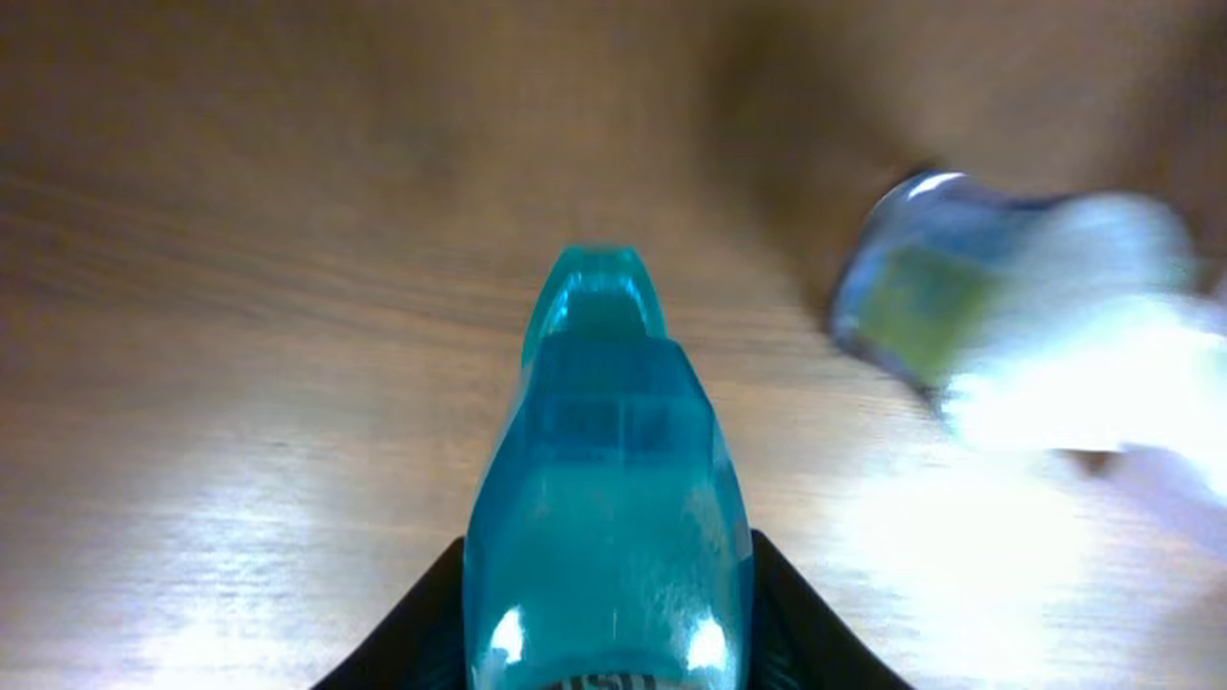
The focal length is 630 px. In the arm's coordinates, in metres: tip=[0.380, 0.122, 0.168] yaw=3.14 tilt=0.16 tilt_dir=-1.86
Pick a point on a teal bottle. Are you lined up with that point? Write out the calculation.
Teal bottle: at (606, 543)
Going straight down, the gripper lands at: (597, 297)
Error right in the picture ≈ -0.002 m
Error up in the picture ≈ 0.020 m (measured in the arm's xy plane; from this camera angle, the point appears below the landing spot)
Picture right, in the arm's axes = (cos(yaw), sin(yaw)) = (cos(3.14), sin(3.14)) = (-1.000, 0.002)
Picture up, in the arm's axes = (-sin(yaw), cos(yaw)) = (-0.002, -1.000)
Move = error right · picture right + error up · picture up = -0.002 · (-1.000, 0.002) + 0.020 · (-0.002, -1.000) = (0.002, -0.020) m
Goal = tip + move = (0.380, 0.122) + (0.002, -0.020) = (0.382, 0.102) m
Length of the move = √(0.002² + (-0.020)²) = 0.02010 m
Lined up (within 0.02 m)? 0.02010 ≥ 0.02, so no
